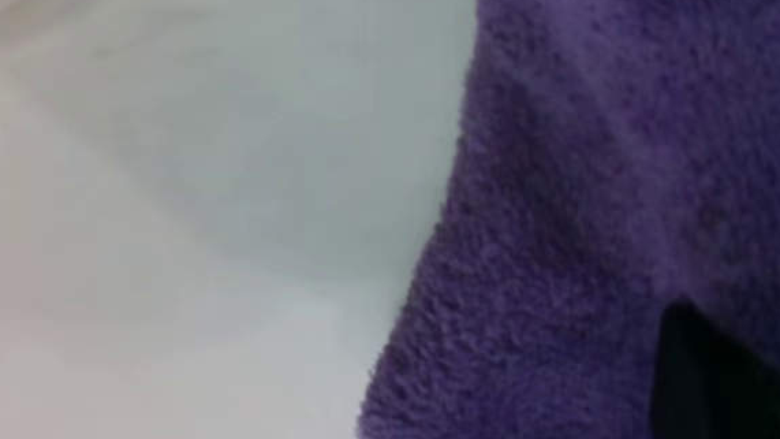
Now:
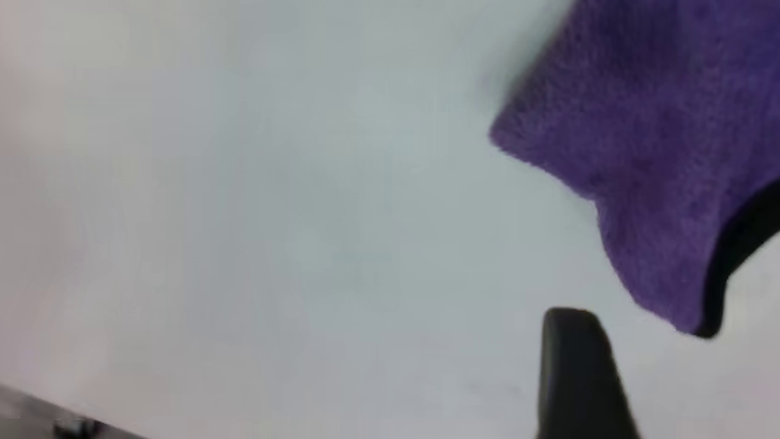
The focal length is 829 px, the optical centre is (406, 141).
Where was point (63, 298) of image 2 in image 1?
out of view
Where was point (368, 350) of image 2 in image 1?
out of view
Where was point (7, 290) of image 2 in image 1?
out of view
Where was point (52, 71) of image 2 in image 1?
out of view
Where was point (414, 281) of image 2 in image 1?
out of view
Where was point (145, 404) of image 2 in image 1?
out of view
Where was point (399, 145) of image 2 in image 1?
out of view
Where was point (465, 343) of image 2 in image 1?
out of view
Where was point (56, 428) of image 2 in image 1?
out of view
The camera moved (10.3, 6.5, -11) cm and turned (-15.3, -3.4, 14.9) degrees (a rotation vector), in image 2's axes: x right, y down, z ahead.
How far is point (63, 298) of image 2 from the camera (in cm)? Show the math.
Match in image 1: out of view, so can't triangulate
Estimated depth: about 34.4 cm
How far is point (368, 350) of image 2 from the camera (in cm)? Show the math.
Match in image 1: out of view, so can't triangulate
Estimated depth: about 32.4 cm
